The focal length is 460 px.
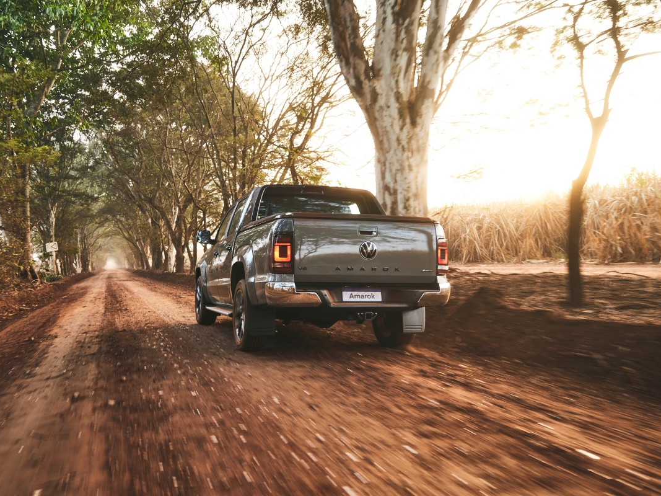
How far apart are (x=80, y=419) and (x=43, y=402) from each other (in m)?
0.69

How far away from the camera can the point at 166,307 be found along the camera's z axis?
11090 mm

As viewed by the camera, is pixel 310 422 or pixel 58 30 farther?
pixel 58 30

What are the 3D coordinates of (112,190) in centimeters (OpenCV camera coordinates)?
(-1623, -431, 3411)

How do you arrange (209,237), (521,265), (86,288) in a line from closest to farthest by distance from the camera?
1. (209,237)
2. (521,265)
3. (86,288)

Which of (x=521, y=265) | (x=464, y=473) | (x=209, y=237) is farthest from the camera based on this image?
(x=521, y=265)

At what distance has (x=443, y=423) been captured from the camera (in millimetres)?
3046

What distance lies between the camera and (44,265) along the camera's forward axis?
83.2 ft

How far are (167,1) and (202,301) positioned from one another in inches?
380

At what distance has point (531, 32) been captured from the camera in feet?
29.2

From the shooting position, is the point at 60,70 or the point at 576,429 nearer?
the point at 576,429

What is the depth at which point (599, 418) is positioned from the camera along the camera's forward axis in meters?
3.13

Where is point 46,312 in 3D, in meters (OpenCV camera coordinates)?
(-6.98, 1.58, 11.26)

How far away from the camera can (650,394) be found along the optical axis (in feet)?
11.9

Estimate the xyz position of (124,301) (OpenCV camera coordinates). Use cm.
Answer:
(-598, 154, 1329)

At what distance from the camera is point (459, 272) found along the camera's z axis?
29.9ft

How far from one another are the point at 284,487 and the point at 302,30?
13489 mm

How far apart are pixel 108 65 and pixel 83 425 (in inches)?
740

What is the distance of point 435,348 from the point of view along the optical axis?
18.7 feet

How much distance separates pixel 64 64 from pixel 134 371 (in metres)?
18.9

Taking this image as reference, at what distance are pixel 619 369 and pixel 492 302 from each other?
97.5 inches

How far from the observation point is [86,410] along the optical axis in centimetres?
340

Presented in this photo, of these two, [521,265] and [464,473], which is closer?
[464,473]
